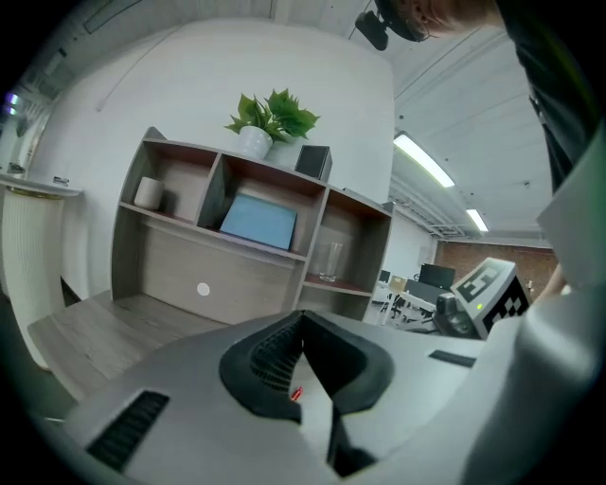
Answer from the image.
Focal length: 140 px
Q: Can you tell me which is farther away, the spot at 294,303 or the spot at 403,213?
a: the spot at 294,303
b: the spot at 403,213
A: b
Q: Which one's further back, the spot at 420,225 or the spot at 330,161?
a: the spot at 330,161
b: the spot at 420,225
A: b
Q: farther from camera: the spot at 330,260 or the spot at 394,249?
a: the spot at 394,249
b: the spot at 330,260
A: a
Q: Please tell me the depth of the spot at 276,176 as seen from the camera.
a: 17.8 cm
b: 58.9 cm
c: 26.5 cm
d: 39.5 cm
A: d
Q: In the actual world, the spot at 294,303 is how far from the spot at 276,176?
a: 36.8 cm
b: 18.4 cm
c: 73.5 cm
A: a
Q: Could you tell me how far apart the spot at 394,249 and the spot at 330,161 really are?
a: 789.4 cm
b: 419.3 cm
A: b
